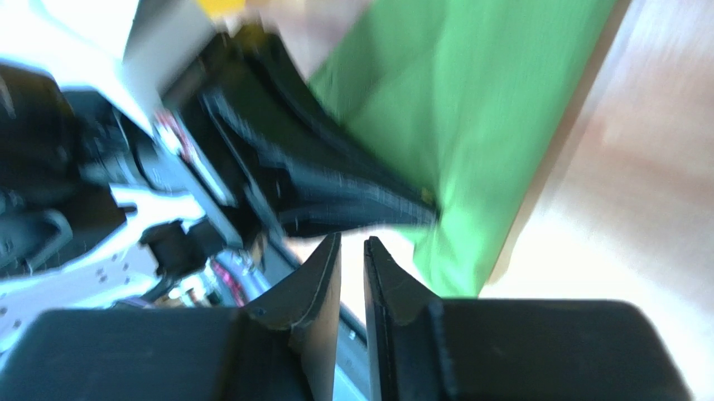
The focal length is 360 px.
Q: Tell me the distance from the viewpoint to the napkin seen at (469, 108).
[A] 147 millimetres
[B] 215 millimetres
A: [A]
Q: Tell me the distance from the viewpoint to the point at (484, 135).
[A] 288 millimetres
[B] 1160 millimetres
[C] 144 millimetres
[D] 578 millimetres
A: [C]
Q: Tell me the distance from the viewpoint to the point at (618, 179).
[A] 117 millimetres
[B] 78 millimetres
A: [A]
